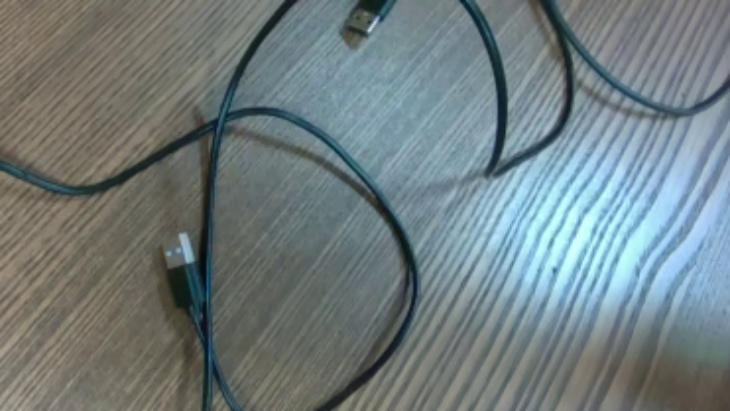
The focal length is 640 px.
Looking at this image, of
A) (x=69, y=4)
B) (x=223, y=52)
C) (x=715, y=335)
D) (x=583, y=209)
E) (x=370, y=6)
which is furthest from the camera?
(x=715, y=335)

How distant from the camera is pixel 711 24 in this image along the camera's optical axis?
1.458ft

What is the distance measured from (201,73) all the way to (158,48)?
21 millimetres

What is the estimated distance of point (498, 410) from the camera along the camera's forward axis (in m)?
0.306

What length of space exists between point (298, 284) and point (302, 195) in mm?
40

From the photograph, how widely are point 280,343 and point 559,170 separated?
0.183 meters

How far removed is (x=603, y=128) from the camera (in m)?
0.378

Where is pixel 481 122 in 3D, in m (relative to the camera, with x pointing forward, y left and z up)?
(0.339, -0.058, 0.042)

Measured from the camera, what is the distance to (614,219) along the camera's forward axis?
1.203 feet

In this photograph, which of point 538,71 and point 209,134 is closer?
point 209,134

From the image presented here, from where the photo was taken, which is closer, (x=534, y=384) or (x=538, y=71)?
(x=534, y=384)

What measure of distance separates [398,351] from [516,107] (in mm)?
148

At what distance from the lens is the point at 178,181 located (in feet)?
0.850

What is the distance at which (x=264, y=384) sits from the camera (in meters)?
0.257

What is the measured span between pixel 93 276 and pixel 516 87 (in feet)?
0.781

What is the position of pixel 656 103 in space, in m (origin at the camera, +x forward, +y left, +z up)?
(0.399, -0.169, 0.060)

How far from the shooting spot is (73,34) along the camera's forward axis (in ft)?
0.828

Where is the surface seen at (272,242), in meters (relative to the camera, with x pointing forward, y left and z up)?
(0.272, 0.040, -0.016)

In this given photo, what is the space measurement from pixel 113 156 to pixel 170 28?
0.064 metres

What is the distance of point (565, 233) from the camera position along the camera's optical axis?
0.348 meters

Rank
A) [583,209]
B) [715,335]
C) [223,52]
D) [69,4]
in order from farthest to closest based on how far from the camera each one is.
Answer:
[715,335]
[583,209]
[223,52]
[69,4]

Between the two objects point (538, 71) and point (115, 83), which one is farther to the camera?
point (538, 71)

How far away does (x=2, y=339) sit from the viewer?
0.707 feet
